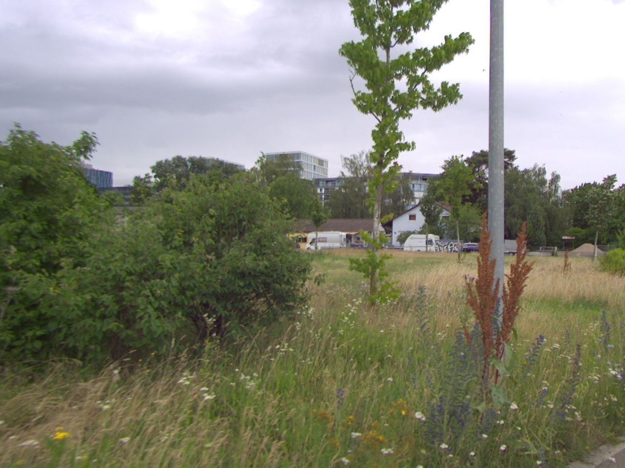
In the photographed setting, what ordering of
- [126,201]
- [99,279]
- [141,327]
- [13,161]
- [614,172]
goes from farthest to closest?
[614,172] > [141,327] > [126,201] > [13,161] > [99,279]

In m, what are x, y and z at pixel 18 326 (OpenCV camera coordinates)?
(-2.69, 0.82, 4.90)

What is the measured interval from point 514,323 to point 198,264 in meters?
4.71

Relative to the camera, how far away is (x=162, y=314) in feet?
15.3

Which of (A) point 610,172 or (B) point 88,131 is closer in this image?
(B) point 88,131

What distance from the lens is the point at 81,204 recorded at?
5576 mm

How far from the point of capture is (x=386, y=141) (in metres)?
6.94

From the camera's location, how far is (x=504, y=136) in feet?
14.3

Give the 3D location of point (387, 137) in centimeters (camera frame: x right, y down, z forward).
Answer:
(105, -129, 687)

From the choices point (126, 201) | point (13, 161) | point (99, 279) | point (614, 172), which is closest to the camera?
point (99, 279)

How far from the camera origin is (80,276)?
190 inches

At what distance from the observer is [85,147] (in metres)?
5.81

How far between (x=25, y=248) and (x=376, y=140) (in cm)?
441

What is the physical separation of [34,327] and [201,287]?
157cm

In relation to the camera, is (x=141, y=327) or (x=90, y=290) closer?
(x=90, y=290)

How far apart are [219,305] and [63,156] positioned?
2.37 meters

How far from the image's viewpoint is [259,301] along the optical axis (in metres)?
5.59

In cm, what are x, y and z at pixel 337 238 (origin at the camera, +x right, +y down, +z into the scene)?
(372, 58, 7068)

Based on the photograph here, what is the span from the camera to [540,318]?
767 centimetres

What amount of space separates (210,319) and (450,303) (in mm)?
3090

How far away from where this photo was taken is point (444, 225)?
2707 inches

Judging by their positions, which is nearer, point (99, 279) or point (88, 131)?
point (99, 279)

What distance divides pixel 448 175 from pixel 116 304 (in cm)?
2357
